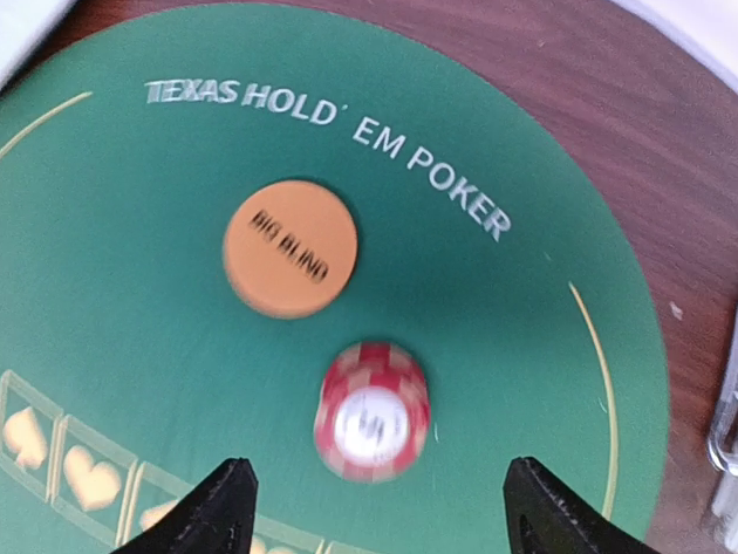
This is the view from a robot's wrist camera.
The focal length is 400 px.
Input: Is the spot at pixel column 305, row 376 more distant from the camera than 8.7cm? (yes/no)
Output: Yes
Input: Is the spot at pixel column 478, row 453 more distant from the camera than 30cm? (yes/no)
Output: No
Input: Is the spot at pixel column 562, row 309 more distant from the camera than 30cm? (yes/no)
Output: No
Input: Is the spot at pixel column 275, row 12 more distant from the camera than 10cm? (yes/no)
Output: Yes
Input: Is the spot at pixel column 514, row 203 more distant from the camera than 30cm? (yes/no)
Output: No
Input: Is the spot at pixel column 482, row 232 more distant from the camera than 10cm? (yes/no)
Output: Yes
Input: how far away is the spot at pixel column 663, row 323 from the camera in this shot
[centimetres]
Output: 15.7
